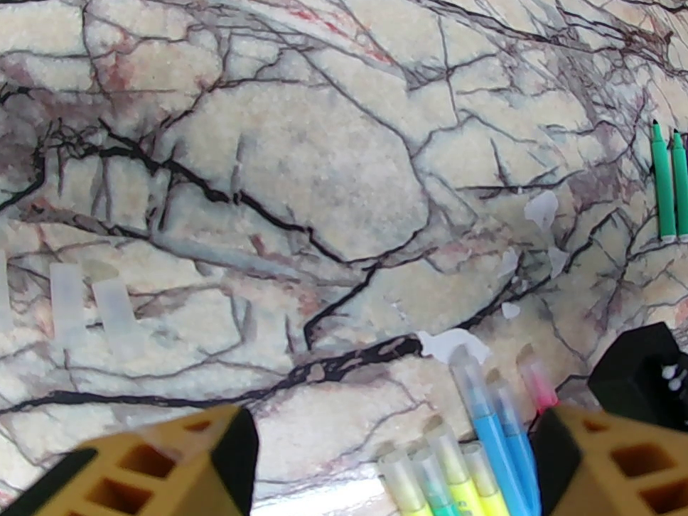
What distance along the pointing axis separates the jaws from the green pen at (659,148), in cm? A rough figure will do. Around 31 cm to go.
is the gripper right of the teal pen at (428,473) No
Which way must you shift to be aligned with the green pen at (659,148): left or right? I'd say right.
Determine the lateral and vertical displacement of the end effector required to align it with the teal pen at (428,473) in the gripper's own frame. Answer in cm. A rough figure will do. The alignment correction needed for the teal pen at (428,473) in gripper coordinates is 2 cm to the right and 15 cm down.
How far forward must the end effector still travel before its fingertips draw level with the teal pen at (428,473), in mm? 67 mm or so.
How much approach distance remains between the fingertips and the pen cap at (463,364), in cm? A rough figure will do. Approximately 12 cm.
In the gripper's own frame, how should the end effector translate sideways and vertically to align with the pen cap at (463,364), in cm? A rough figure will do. Aligning the claw with the pen cap at (463,364) in the gripper frame takes 5 cm to the right and 11 cm down.
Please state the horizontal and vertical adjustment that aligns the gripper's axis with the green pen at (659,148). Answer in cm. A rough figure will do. It's 27 cm to the right and 6 cm down.
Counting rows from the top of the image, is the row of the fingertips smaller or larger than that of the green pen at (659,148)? The row number is larger for the fingertips.
